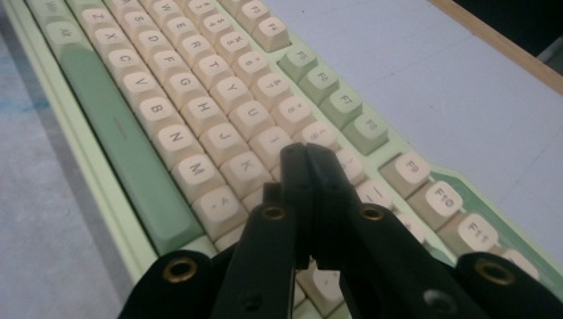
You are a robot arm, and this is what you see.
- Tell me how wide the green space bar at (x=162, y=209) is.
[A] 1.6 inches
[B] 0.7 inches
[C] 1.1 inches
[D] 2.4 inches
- B
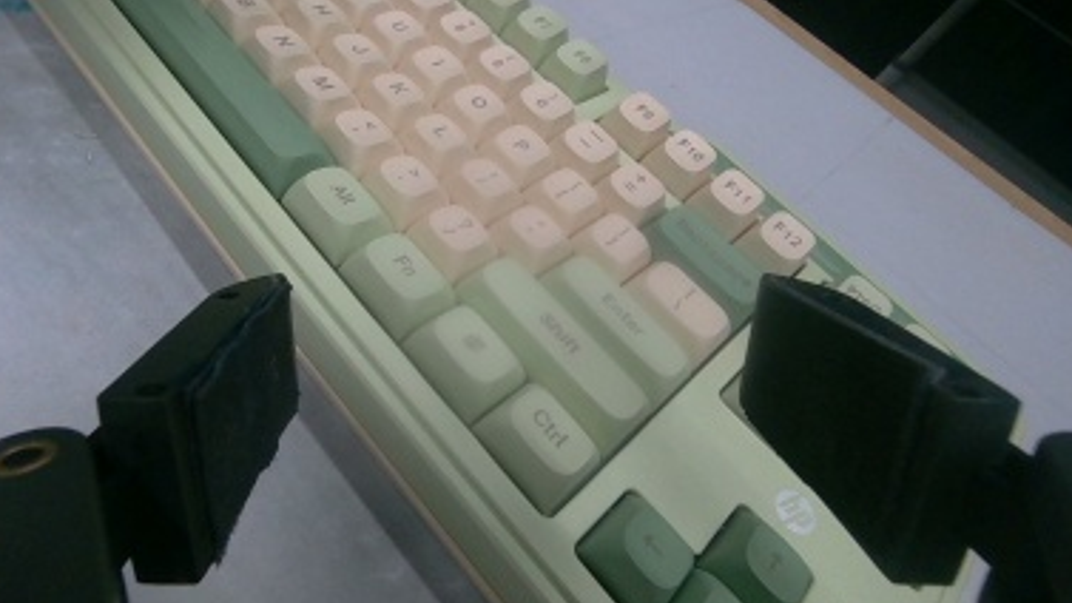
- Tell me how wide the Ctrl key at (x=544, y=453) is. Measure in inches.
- 0.8 inches
